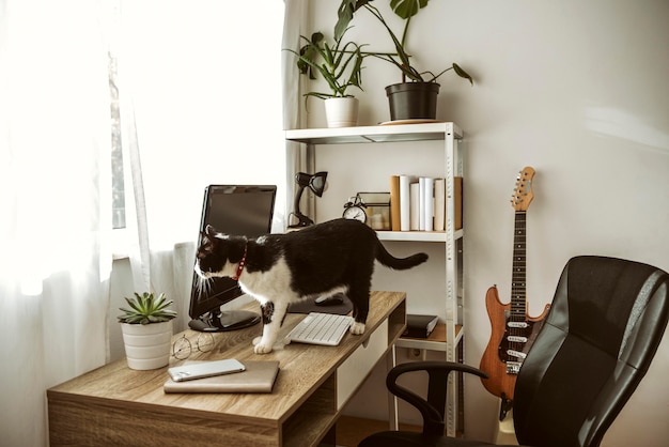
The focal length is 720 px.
Can you tell how far the notebook on desk near (232,382) is from the camera (feet)? Number only. -> 5.2
Which sits in front relative to the camera, the books on shelf near (423,203) or the white keyboard? -> white keyboard
How far does the camera sit from the electric guitar (feet)? Number only. -> 8.4
Tell me which of the monitor stand and the point at (69,245) is more distant from the lens. -> monitor stand
The computer monitor is how far from the camera (feet)? Number only. -> 6.6
